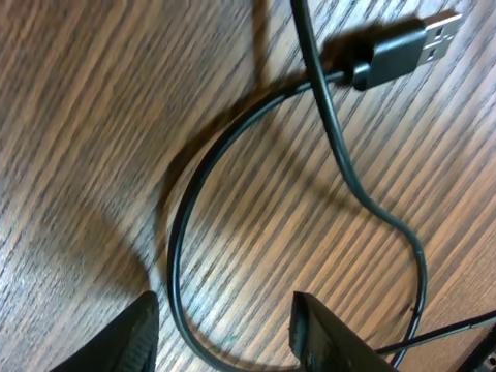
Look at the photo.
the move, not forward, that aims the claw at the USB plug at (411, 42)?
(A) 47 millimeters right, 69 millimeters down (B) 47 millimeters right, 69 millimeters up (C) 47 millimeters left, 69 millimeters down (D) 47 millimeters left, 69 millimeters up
B

